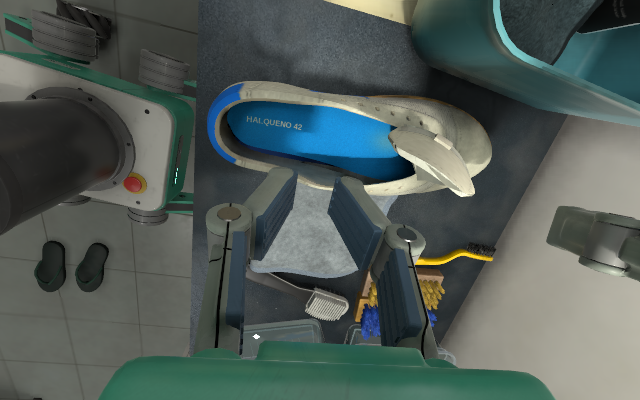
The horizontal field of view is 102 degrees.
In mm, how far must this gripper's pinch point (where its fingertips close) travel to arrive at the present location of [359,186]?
23

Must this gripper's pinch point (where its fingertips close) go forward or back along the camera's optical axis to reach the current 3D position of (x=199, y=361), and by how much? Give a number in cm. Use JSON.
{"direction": "back", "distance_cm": 8.8}

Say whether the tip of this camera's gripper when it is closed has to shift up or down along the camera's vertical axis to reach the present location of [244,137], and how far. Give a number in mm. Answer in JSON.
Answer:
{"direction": "up", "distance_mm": 62}

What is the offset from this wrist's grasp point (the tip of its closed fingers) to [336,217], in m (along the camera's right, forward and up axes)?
(0.011, 0.003, -0.008)

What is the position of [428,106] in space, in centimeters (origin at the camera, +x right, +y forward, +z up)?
(9.7, 23.4, 8.3)

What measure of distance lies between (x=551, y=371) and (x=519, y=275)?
0.102m

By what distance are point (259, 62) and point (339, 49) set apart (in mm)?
78

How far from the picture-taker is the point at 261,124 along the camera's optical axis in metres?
0.251

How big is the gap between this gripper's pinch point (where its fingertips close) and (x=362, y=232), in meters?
0.031

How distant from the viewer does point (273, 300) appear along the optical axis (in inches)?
14.72

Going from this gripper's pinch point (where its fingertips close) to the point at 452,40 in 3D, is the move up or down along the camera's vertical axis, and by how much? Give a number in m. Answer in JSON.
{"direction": "up", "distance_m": 0.109}

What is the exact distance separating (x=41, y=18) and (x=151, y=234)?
750mm

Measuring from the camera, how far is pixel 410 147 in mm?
139

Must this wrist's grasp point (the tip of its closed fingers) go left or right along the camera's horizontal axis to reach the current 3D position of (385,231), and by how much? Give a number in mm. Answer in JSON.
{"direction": "right", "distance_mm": 29}

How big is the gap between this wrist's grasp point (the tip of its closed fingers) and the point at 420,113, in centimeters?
15.0

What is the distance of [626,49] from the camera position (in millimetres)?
243

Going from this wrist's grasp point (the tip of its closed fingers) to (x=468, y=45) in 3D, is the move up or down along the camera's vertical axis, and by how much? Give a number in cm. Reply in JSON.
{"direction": "up", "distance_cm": 9.8}

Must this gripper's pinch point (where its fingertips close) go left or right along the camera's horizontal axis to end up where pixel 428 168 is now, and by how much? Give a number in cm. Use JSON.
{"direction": "right", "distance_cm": 5.5}

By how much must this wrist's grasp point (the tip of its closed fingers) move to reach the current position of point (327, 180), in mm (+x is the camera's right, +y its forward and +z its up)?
(10, 125, 20)

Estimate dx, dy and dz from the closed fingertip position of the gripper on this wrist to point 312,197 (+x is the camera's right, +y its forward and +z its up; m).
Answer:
(-0.006, 0.170, 0.004)
